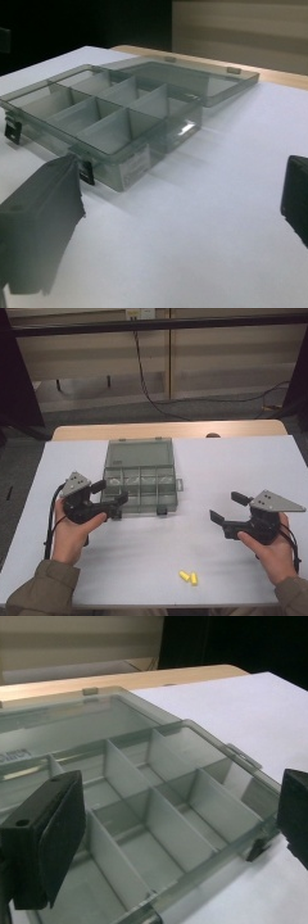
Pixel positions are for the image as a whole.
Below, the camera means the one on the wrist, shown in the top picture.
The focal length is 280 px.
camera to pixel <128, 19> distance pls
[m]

roughly 1.078 m

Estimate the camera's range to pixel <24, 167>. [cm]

roughly 27.3 cm

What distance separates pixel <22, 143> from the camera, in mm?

roughly 309 mm

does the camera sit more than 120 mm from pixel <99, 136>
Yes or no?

yes

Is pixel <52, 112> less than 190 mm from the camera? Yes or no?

no

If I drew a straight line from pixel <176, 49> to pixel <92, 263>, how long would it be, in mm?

roughly 1747 mm

